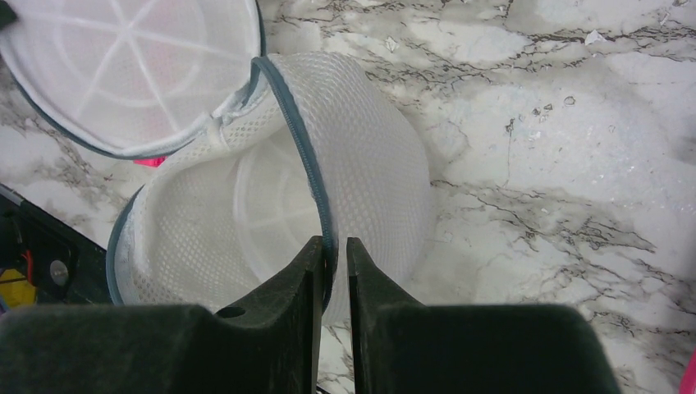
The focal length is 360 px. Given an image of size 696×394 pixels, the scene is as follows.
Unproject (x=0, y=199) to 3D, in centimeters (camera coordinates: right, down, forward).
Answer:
(-42.2, 0.1, 42.4)

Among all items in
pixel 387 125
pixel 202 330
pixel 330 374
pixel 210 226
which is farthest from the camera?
pixel 330 374

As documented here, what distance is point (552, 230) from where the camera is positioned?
8.89 inches

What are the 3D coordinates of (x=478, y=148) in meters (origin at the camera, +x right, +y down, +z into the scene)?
(0.085, -0.034, 0.236)

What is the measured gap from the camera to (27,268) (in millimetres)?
418

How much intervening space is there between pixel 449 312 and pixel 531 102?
0.228 meters

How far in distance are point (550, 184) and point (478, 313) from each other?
0.223m

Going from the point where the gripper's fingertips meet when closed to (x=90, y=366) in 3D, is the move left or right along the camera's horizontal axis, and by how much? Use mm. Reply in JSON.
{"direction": "left", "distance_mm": 16}

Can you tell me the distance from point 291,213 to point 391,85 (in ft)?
0.382

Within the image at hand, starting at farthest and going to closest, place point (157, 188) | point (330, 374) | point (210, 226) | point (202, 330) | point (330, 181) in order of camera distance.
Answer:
point (330, 374) → point (210, 226) → point (157, 188) → point (330, 181) → point (202, 330)

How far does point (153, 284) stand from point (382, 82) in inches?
7.82

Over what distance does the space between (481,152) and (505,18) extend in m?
0.085

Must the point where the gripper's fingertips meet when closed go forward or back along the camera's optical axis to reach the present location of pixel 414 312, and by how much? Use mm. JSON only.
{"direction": "back", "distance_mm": 116}

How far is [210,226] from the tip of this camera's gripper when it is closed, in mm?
118

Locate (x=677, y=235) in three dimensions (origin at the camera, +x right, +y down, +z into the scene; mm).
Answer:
(189, 21, 203)

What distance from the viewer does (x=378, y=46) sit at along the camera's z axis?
25.3 cm

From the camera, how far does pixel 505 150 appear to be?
231mm

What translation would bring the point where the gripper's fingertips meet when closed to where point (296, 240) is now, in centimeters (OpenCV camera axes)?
(-3.3, 1.2, 11.6)

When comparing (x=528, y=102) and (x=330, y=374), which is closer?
(x=528, y=102)

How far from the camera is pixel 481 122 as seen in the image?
23.4 cm

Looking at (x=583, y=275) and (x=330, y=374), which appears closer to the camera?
(x=583, y=275)

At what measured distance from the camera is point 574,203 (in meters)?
0.220

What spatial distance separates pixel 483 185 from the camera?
0.238 metres

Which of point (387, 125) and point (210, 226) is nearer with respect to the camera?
point (387, 125)

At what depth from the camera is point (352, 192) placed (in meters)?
0.153

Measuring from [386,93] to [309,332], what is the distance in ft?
0.656

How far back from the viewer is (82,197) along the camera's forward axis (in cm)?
38.1
